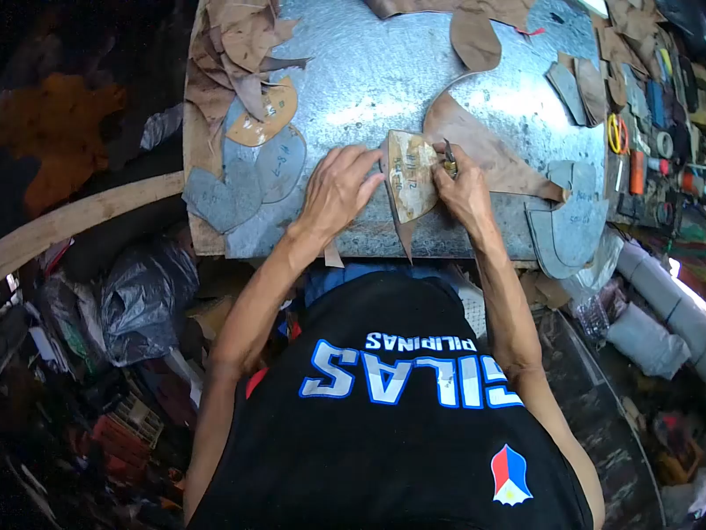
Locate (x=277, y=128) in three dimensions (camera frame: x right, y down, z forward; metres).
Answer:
(-0.120, -0.211, 0.373)

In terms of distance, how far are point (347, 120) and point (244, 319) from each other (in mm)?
321

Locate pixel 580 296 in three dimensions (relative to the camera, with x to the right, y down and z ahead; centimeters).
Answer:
(100.3, 13.9, 88.4)

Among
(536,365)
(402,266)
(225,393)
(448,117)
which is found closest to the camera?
(225,393)

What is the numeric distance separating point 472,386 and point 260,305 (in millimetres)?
262

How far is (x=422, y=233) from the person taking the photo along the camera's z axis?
44.0 cm

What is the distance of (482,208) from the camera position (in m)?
0.319

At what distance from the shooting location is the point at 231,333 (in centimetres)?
31.3

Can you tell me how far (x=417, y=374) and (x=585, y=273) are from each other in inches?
39.42

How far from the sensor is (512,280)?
0.326m

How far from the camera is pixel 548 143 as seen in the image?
0.368m

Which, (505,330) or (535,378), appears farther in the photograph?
(505,330)

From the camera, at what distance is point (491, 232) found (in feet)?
1.051

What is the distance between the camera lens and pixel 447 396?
0.735 feet

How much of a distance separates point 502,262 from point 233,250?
0.427 m

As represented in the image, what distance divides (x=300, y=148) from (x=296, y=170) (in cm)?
3.5

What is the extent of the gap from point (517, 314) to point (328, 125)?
0.393 metres

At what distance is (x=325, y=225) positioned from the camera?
1.085 feet

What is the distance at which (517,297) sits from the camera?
325 mm

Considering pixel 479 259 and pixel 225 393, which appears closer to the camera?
pixel 225 393

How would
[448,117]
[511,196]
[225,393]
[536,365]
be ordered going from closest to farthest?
[225,393]
[536,365]
[448,117]
[511,196]

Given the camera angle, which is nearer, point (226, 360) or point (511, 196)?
point (226, 360)

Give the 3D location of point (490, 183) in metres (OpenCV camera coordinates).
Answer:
(0.228, -0.139, 0.401)
